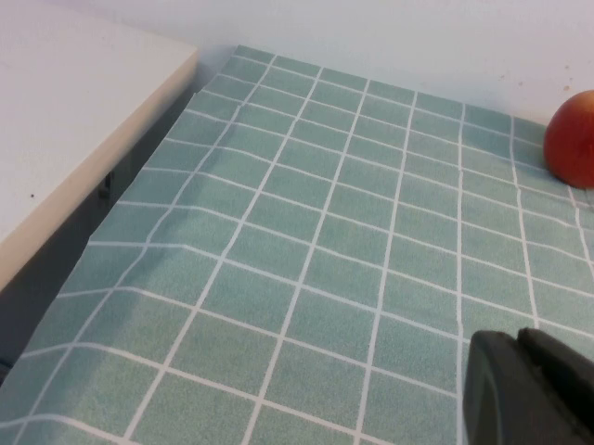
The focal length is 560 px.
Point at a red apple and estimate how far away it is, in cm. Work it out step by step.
Location: (570, 130)
Endpoints: (568, 99), (568, 184)
Size in pixels = 184 − 99 = 85 px
Real size ≈ 7.5 cm
Depth = focal length × real size ÷ size in pixels = 560 × 7.5 ÷ 85 = 49.4 cm
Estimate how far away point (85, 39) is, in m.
0.49
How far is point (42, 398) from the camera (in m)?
0.26
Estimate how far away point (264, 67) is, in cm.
57.5
